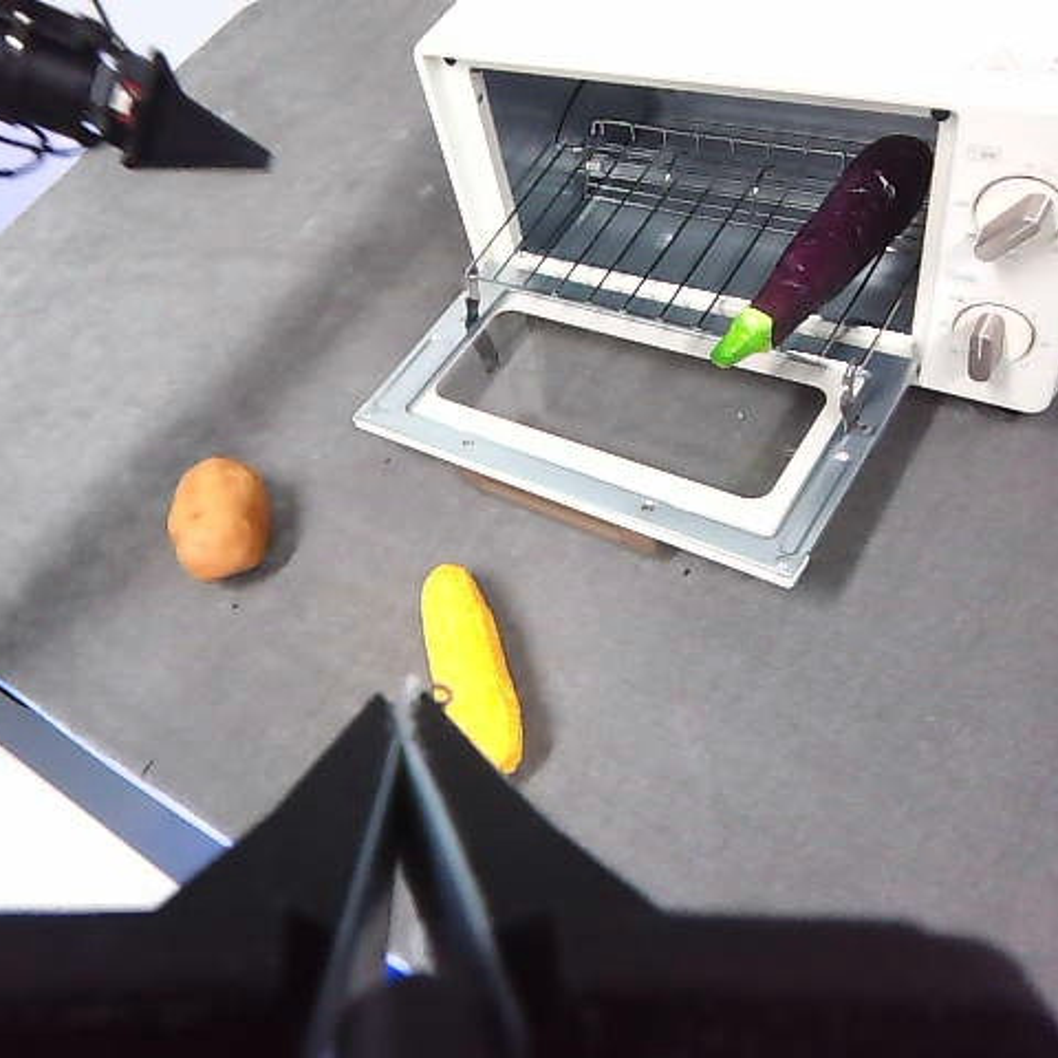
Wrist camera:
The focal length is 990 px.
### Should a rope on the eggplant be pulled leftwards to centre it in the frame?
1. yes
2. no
1.

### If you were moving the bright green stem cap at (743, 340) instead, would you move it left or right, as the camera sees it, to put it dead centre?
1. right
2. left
2.

